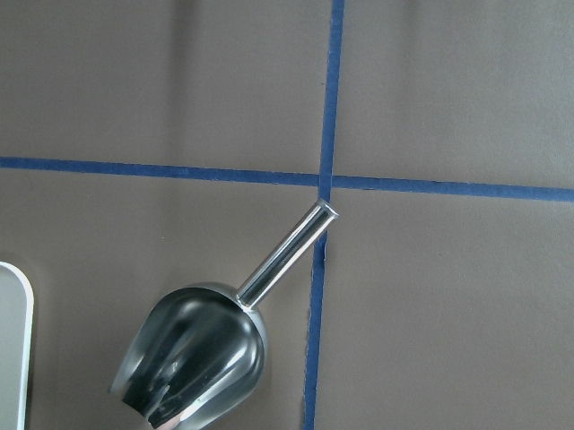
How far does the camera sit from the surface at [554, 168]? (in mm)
I'd estimate 326mm.
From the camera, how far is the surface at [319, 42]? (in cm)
The depth is 34.3cm.
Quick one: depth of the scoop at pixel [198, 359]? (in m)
0.315m.
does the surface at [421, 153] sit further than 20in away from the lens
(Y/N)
N.
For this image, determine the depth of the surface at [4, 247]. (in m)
0.366m, roughly.
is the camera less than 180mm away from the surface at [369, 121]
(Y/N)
N.
